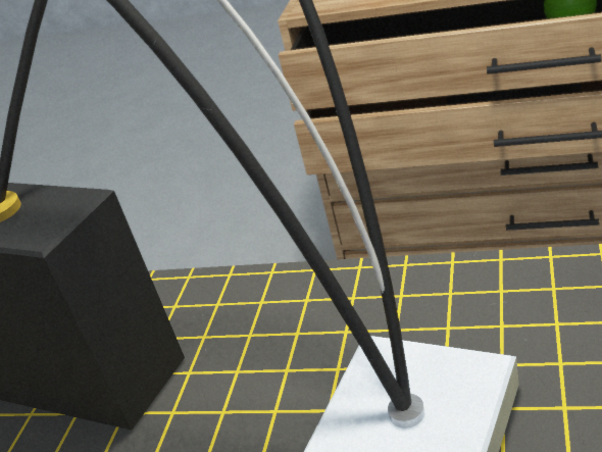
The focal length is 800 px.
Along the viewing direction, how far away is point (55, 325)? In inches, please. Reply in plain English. That's 17.4 in.
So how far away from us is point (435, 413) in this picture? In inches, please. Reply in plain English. The camera is 15.9 in from point (435, 413).
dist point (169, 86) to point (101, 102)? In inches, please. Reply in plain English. About 9.2 in apart.
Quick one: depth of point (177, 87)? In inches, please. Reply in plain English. Depth: 103.8 in.
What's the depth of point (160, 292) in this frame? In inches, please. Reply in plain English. Maybe 23.2 in.
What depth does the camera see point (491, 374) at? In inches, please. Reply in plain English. About 16.4 in from the camera.
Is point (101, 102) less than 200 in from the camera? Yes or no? yes
